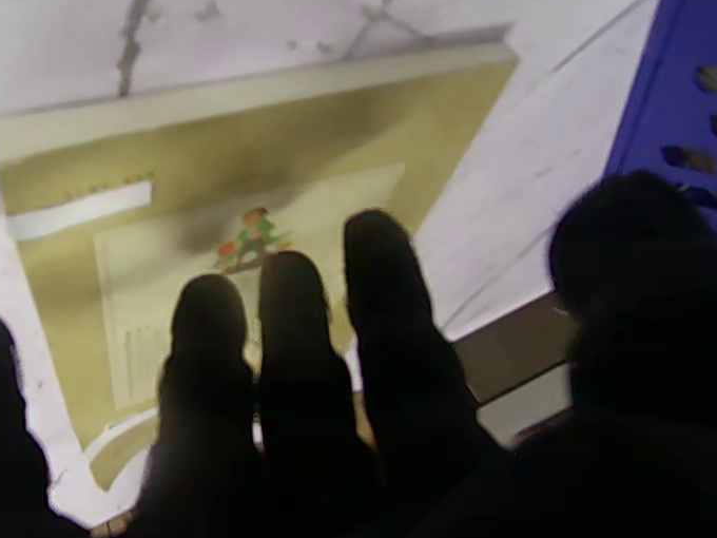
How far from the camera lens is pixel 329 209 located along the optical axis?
0.653 ft

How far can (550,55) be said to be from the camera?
204 millimetres

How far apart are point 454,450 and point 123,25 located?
0.325 feet

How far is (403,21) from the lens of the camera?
152 millimetres

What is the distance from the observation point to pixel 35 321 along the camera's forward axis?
0.517ft

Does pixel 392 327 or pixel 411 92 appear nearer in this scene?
pixel 392 327

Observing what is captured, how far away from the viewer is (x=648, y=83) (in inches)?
9.51

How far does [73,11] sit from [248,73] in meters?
0.045

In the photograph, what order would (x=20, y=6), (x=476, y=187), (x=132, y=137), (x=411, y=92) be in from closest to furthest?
(x=20, y=6)
(x=132, y=137)
(x=411, y=92)
(x=476, y=187)

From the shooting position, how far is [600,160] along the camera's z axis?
296 mm

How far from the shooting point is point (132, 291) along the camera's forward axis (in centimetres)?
17.3

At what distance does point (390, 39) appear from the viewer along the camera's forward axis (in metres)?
0.155

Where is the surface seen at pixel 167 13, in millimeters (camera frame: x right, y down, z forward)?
(-39, -53, 111)

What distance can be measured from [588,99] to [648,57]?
0.077ft

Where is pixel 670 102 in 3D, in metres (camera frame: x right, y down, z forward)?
(0.114, -0.063, 0.239)

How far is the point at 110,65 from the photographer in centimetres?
11.2

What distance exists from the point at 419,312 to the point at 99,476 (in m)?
0.232

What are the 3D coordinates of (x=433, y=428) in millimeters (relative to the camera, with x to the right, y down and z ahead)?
(12, 26, 98)

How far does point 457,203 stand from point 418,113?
2.79 inches

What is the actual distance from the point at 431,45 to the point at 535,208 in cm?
15.2

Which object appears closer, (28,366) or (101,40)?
(101,40)

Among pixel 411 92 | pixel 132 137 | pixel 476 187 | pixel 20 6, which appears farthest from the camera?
pixel 476 187
